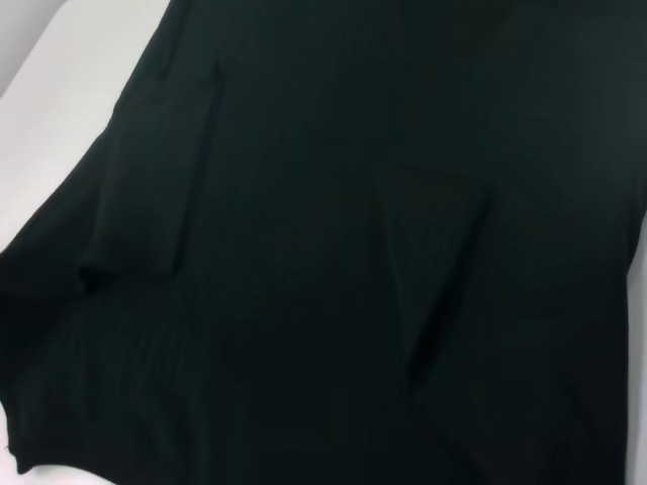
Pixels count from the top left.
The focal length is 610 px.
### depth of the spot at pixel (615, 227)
24.1 cm.

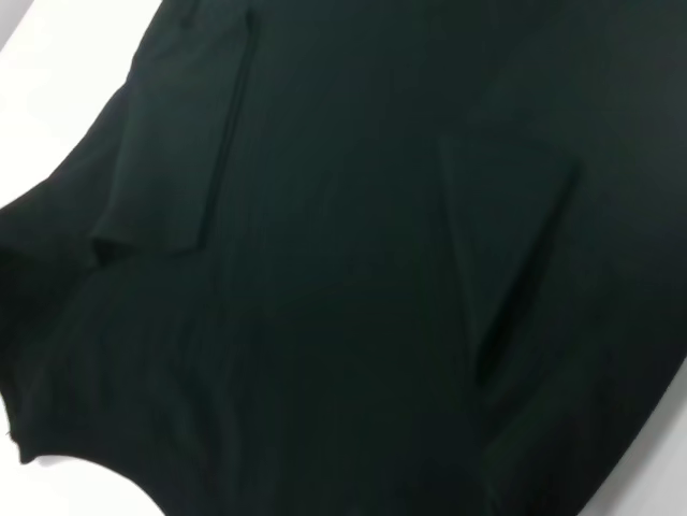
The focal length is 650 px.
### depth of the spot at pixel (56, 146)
53.6 cm.

